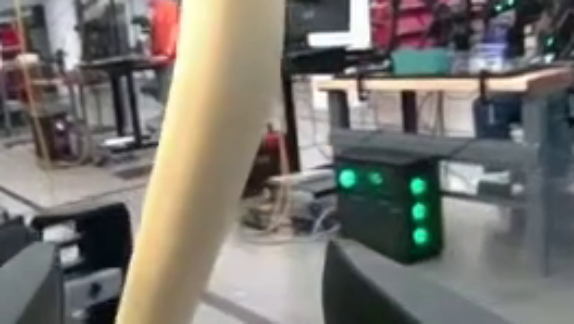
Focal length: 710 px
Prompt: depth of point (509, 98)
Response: 3.50 m.

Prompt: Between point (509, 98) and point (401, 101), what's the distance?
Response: 0.58 m.

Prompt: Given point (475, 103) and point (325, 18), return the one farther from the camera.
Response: Point (325, 18).

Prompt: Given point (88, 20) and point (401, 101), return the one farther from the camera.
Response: Point (88, 20).

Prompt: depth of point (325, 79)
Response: 4.24 m.

